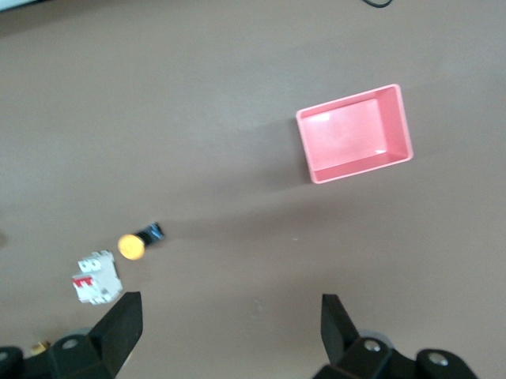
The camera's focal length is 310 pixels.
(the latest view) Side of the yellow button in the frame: left.
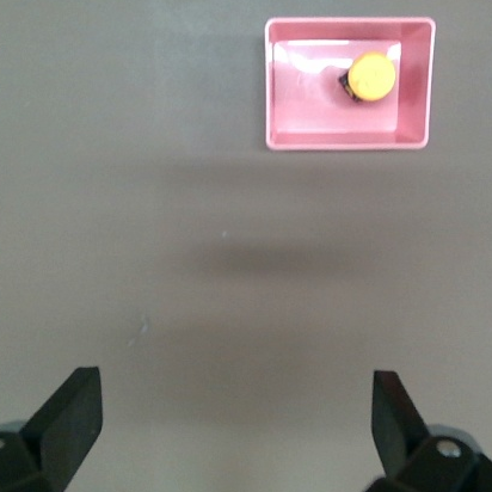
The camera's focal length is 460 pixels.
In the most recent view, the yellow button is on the right.
